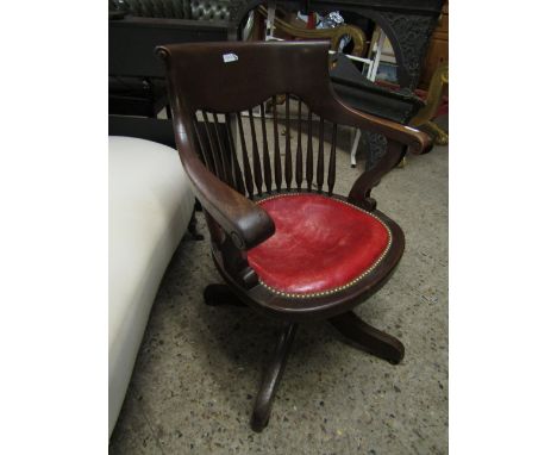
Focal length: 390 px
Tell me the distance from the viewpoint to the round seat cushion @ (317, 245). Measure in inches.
about 37.1in
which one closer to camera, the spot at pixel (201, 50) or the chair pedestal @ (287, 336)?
the spot at pixel (201, 50)
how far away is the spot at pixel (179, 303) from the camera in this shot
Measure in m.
about 1.264m
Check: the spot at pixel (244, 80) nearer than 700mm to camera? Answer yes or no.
no
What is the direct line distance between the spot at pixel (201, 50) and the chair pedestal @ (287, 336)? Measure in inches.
about 28.8in
